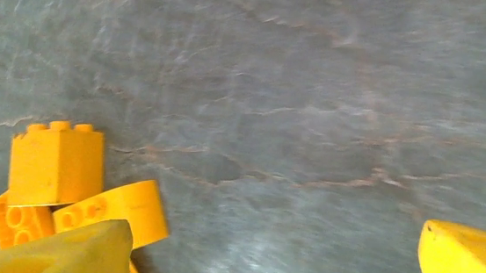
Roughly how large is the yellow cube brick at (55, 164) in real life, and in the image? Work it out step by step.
Real size ≈ 4.3 cm
Edge pixels: (55, 121), (55, 204)
Size in pixels = 204 - 121 = 83 px
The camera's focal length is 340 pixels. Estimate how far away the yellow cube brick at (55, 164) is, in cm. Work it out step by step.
Distance = focal length × real size / size in pixels = 340 × 4.3 / 83 = 17.6 cm
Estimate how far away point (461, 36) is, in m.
0.158
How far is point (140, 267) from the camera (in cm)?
18.5
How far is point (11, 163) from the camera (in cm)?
17.9
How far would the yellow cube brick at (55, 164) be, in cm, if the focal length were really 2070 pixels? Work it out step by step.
Distance = focal length × real size / size in pixels = 2070 × 4.3 / 83 = 107.2 cm
